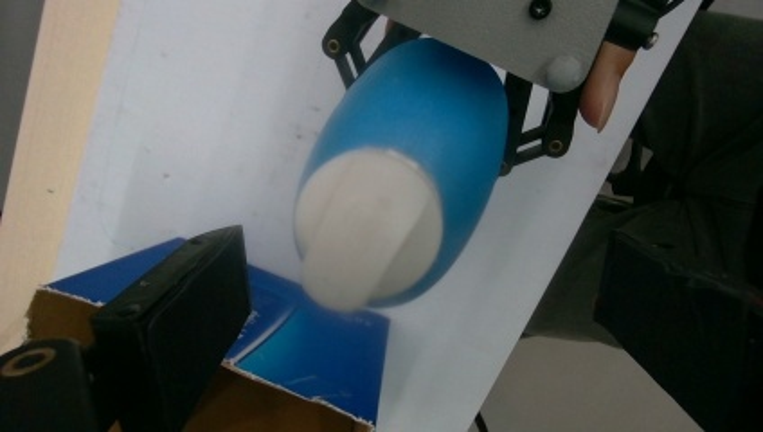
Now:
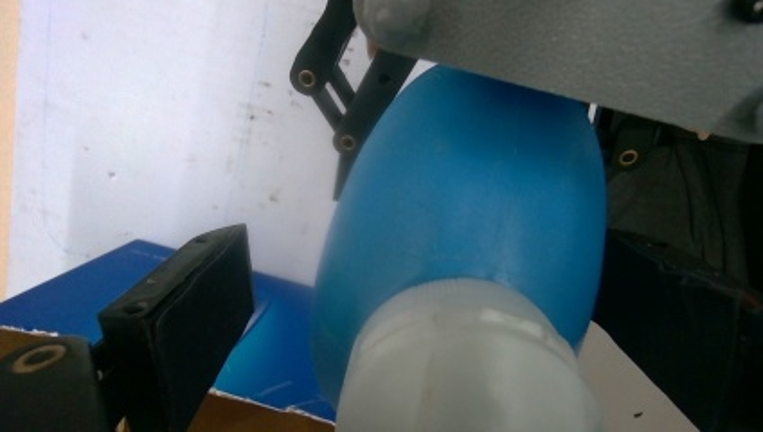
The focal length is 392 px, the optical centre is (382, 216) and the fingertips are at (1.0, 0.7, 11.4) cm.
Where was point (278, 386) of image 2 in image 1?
[305, 378]
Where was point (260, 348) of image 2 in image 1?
[289, 343]
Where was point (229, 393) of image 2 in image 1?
[263, 378]
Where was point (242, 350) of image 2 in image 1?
[273, 342]
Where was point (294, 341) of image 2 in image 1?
[319, 341]
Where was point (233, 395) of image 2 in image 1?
[266, 380]
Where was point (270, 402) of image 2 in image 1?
[299, 390]
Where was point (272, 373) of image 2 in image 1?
[300, 366]
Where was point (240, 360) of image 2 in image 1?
[272, 351]
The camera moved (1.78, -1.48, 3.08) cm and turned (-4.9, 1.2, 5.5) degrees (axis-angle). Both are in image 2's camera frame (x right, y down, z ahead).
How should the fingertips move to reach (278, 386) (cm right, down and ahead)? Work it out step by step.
In image 1: (305, 378)
Lens distortion: small
With the camera's turn undone = (305, 378) rotated by (4.9, -1.2, -5.5) degrees = (313, 347)
Disparity in y = 347 - 386 = -39 px
Pixels from centre = 347 - 216 = 131 px
Depth = (focal length × move down - pixels from centre × move ahead) / disparity = (392 × (-1.48) - 131 × 3.08) / (-39) = (-580.16 - 403.48) / (-39) = -983.64 / (-39) = 25.2 cm
Right of the camera = (x - centre x) × depth / focal length = (278 - 382) × 25.2 / 392 = -6.7 cm
Down from the camera = (y - centre y) × depth / focal length = (386 - 216) × 25.2 / 392 = 10.9 cm
From the fingertips = (right, down, depth) - fingertips = (-6.7, 10.9, 25.2) - (1.0, 0.7, 11.4) = (-7.7, 10.2, 13.8) cm
Is that point where the fingertips would close? no
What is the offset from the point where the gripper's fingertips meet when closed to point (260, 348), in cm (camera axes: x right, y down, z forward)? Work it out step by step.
In image 1: (289, 343)
Lens distortion: small
With the camera's turn undone = (289, 343) rotated by (4.9, -1.2, -5.5) degrees = (293, 316)
Disparity in x = 293 - 260 = 33 px
Pixels from centre = 293 - 382 = -89 px
Depth = (focal length × move right - pixels from centre × move ahead) / disparity = (392 × 1.78 - (-89) × 3.08) / 33 = (697.76 - (-274.12)) / 33 = 971.88 / 33 = 29.5 cm
Right of the camera = (x - centre x) × depth / focal length = (260 - 382) × 29.5 / 392 = -9.2 cm
Down from the camera = (y - centre y) × depth / focal length = (348 - 216) × 29.5 / 392 = 9.9 cm
From the fingertips = (right, down, depth) - fingertips = (-9.2, 9.9, 29.5) - (1.0, 0.7, 11.4) = (-10.2, 9.2, 18.1) cm
Is that point where the fingertips would close? no
